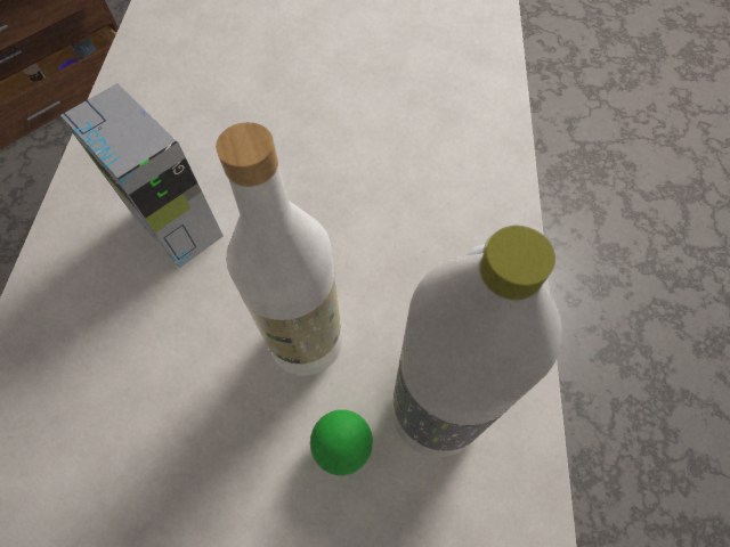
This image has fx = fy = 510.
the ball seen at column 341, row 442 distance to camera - 43 centimeters.
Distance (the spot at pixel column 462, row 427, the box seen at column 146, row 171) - 34 centimeters.
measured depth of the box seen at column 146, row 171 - 45 centimeters.
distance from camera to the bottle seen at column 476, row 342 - 25 centimeters.
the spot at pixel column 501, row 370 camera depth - 26 centimeters.
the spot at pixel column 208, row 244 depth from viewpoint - 58 centimeters.
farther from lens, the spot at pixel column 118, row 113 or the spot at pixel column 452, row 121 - The spot at pixel column 452, row 121.
